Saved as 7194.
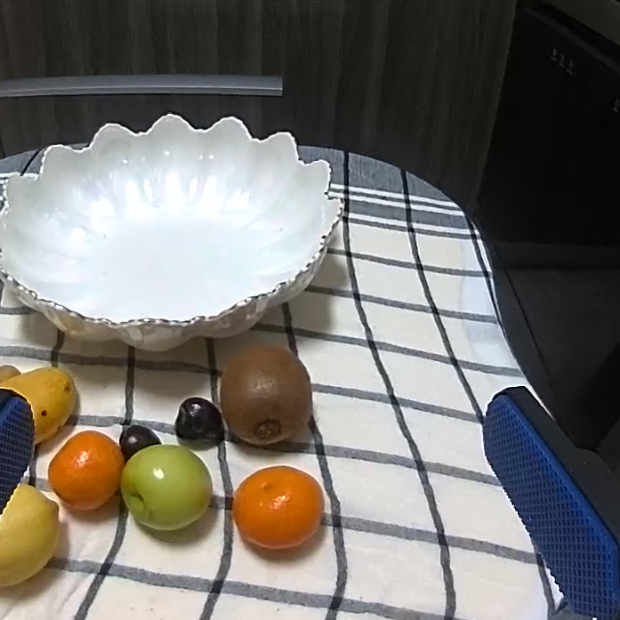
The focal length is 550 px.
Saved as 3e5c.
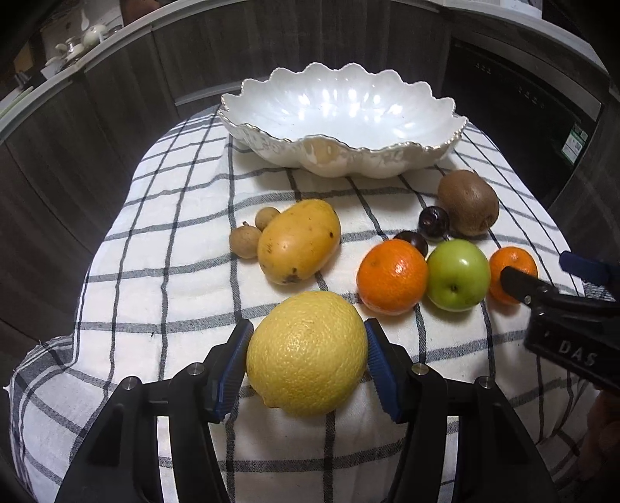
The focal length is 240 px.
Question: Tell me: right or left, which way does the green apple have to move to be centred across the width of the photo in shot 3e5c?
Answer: left

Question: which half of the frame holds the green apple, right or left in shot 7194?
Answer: left

